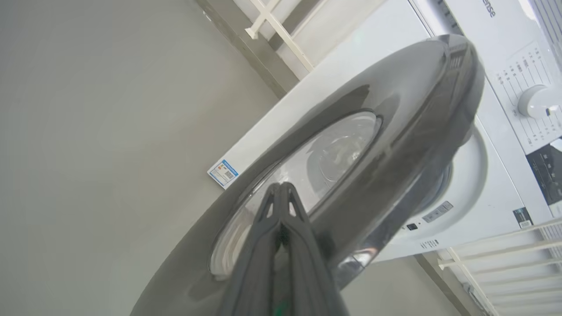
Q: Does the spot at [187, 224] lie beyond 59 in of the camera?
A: no
